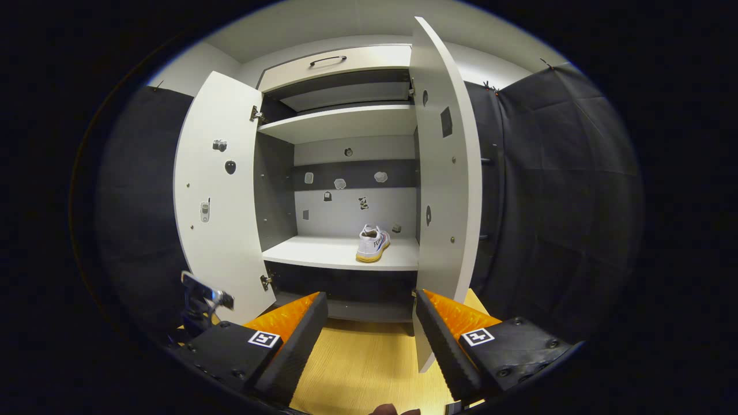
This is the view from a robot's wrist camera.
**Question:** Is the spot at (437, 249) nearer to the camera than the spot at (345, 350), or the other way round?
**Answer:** spot at (437, 249)

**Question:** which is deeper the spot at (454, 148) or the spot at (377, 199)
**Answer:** spot at (377, 199)

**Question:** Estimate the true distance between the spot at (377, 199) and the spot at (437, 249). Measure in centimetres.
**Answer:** 46.9

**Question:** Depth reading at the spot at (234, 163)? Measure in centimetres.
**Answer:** 36.3

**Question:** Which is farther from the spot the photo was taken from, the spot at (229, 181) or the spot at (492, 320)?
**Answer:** spot at (229, 181)

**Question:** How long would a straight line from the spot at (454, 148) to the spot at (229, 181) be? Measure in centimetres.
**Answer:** 47.5

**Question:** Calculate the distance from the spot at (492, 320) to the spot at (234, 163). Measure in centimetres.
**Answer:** 55.4

